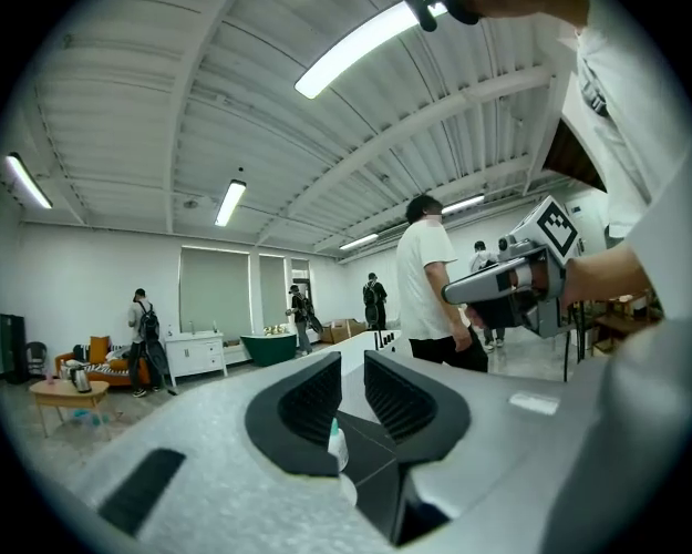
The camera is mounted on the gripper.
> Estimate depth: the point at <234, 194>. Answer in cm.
174.6 cm, roughly.
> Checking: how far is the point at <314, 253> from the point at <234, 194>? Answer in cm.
345.7 cm or so.
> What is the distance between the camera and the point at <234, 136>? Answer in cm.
126.8 cm from the camera.
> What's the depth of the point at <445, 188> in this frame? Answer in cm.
The depth is 262.8 cm.
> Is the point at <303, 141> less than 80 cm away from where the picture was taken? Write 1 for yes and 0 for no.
0
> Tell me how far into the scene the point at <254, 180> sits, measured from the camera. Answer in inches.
It's about 79.2 in away.
